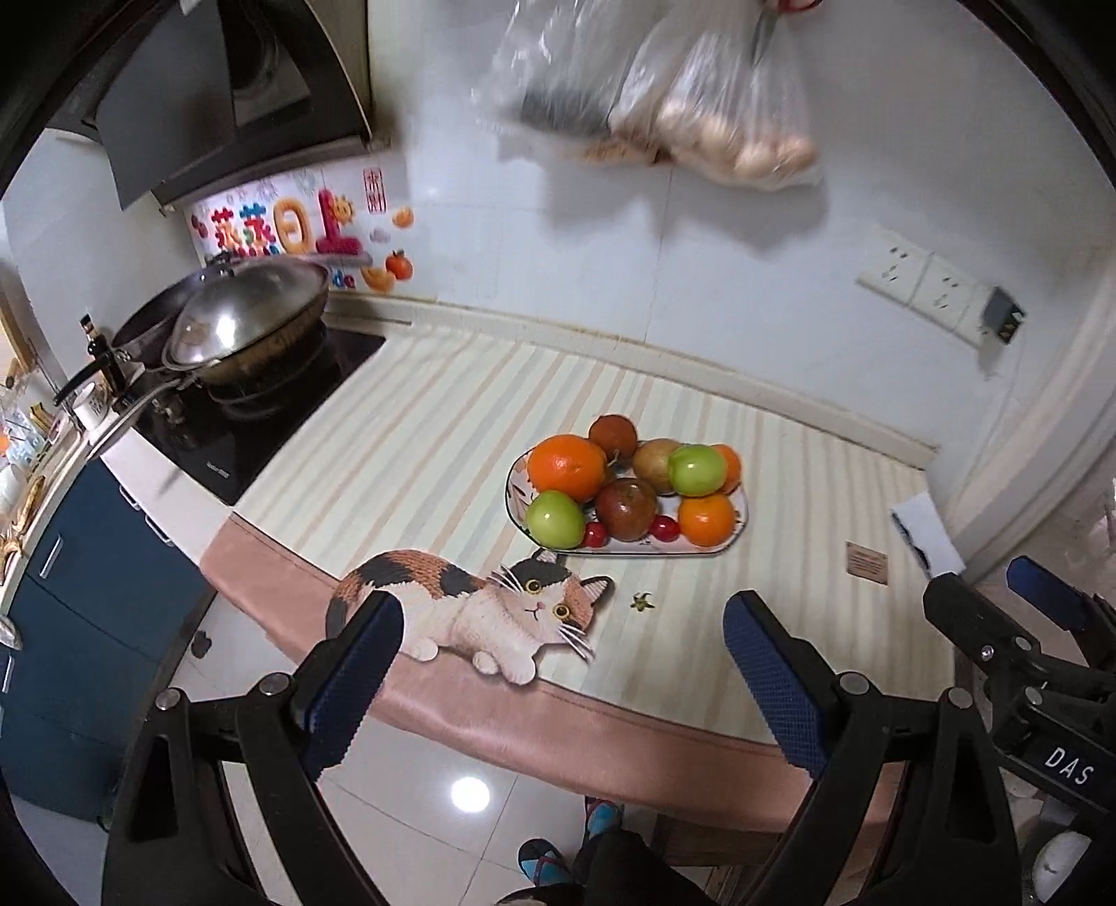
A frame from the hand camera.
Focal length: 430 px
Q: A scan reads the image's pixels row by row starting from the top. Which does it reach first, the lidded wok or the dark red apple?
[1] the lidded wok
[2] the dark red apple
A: 1
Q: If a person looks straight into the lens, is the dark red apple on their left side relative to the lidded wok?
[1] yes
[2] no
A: 1
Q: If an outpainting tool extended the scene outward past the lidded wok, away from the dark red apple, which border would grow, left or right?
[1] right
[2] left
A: 2
